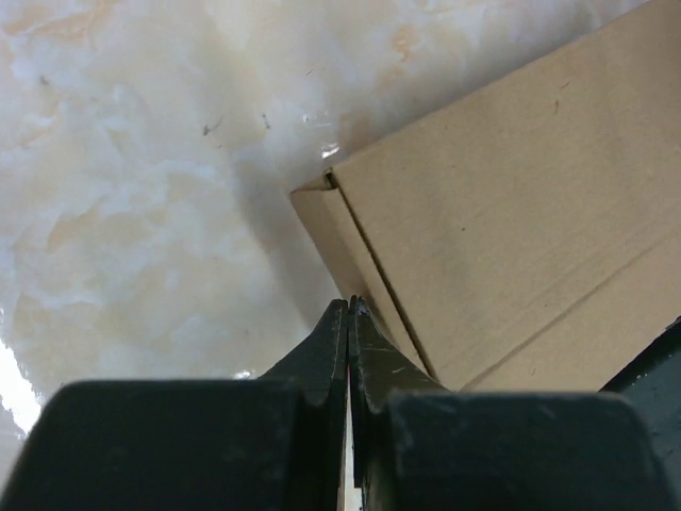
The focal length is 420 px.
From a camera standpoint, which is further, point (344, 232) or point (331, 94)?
point (331, 94)

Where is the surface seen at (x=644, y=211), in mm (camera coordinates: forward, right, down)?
(169, 123, -18)

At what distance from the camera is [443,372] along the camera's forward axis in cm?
14.3

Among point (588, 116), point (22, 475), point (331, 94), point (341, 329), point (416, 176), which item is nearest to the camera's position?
point (22, 475)

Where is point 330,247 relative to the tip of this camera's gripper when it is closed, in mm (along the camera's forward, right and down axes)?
(1, -7, -22)

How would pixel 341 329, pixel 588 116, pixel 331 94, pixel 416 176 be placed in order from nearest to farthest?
1. pixel 341 329
2. pixel 416 176
3. pixel 588 116
4. pixel 331 94

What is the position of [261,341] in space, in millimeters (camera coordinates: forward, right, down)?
(176, -36, 36)

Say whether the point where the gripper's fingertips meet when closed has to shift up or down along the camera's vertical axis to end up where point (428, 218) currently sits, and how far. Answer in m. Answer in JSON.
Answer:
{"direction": "up", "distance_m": 0.031}

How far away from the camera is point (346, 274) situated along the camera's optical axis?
14.6 cm

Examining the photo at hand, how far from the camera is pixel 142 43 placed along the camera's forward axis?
150 mm

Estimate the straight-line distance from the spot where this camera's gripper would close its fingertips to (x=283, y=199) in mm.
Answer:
56

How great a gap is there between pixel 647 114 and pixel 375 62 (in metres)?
0.114

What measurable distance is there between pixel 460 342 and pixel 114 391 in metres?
0.125

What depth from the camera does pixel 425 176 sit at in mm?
133

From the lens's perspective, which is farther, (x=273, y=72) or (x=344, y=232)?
(x=273, y=72)

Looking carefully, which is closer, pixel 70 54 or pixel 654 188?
pixel 70 54

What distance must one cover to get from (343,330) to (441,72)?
5.58 inches

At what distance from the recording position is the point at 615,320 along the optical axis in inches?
6.73

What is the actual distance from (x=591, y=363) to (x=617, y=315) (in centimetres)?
2.3

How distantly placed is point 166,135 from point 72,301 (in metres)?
0.070

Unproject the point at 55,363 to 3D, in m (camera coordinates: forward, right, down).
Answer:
(0.150, -0.106, 0.039)

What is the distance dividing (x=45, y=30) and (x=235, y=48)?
0.206ft

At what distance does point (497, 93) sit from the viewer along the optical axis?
0.142m

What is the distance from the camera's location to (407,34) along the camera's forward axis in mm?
186

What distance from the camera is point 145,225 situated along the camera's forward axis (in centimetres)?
15.6

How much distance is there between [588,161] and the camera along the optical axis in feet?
0.515

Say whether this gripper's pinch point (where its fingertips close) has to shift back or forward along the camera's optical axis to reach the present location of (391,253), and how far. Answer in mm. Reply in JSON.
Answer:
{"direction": "back", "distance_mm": 19}
